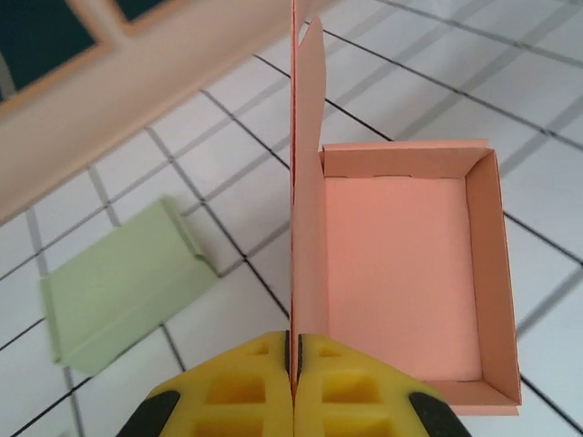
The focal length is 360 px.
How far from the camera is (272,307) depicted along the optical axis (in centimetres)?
32.0

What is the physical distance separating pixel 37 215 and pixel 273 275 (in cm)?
36.7

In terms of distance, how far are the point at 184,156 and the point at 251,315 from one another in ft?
0.81

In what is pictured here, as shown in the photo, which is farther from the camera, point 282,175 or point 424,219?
point 282,175

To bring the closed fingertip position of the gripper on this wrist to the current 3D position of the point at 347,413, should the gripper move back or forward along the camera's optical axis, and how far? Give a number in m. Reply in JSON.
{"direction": "back", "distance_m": 0.037}

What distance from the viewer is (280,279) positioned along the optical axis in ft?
1.09

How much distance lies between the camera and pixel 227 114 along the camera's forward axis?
1.624 ft

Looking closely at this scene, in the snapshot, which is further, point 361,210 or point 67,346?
point 67,346

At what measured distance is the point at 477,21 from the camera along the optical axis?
0.46m

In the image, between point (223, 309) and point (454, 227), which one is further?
point (223, 309)

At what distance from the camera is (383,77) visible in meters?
0.45

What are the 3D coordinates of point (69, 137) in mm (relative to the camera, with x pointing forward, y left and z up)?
(514, 317, 119)

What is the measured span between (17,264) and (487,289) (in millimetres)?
511

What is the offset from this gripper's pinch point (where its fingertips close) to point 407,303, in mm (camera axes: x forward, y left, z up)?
(129, -72, -17)

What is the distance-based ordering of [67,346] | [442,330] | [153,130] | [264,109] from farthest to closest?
[153,130] > [264,109] > [67,346] > [442,330]

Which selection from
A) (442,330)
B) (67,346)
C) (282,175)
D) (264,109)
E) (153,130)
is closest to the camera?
(442,330)

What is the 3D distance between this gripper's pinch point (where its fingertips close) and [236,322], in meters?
0.24

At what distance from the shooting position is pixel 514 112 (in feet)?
1.20

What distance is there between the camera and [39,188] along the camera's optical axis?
0.52m

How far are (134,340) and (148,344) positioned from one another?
0.01 meters

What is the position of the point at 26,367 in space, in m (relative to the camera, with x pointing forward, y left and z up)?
(0.356, 0.262, -0.146)

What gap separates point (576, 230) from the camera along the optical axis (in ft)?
0.93

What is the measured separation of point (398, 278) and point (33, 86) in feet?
1.65

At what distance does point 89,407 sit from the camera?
0.32 meters

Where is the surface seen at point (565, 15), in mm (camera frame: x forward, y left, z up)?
(422, -324, 241)

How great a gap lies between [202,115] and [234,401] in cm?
48.9

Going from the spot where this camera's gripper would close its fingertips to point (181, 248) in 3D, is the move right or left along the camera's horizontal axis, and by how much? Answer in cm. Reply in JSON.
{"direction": "left", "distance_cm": 10.1}
